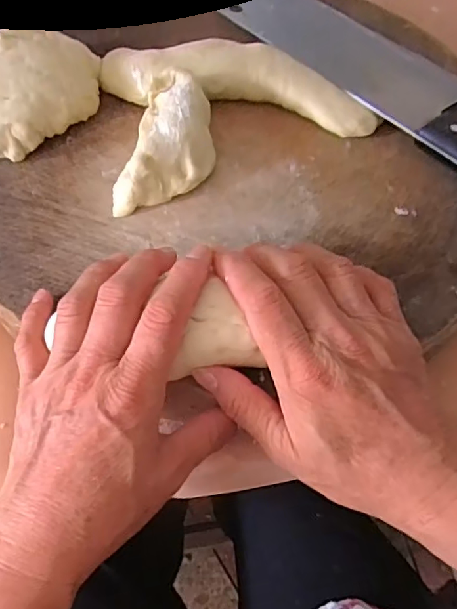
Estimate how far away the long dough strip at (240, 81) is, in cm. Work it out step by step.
Edge pixels: (100, 76), (381, 119)
Physical size ≈ 19.2 cm
Size in pixels = √((381 − 100)² + (119 − 76)²) = 284 px
Focal length ≈ 520 px
Depth = focal length × physical size / size in pixels = 520 × 19.2 / 284 = 35.2 cm
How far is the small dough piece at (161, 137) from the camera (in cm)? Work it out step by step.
Edge pixels: (178, 70), (121, 217)
Physical size ≈ 9.6 cm
Size in pixels = √((178 − 121)² + (217 − 70)²) = 158 px
Depth = focal length × physical size / size in pixels = 520 × 9.6 / 158 = 31.6 cm
